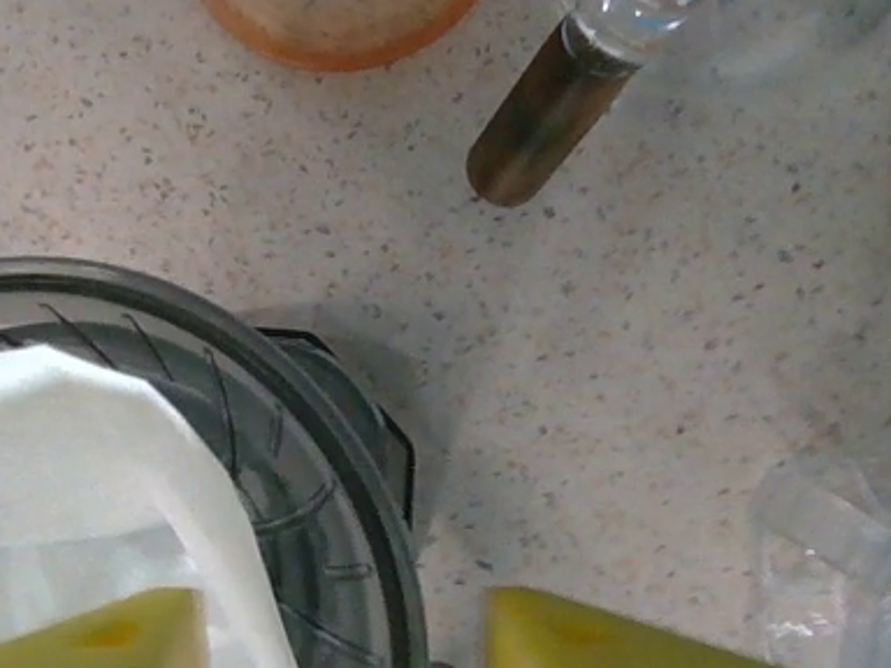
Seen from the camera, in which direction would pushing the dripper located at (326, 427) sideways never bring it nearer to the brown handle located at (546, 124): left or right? Left
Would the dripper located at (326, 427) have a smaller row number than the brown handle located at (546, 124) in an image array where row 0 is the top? No
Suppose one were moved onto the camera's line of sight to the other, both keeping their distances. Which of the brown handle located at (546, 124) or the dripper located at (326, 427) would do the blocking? The dripper
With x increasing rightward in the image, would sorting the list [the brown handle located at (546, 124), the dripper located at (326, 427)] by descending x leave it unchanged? Yes
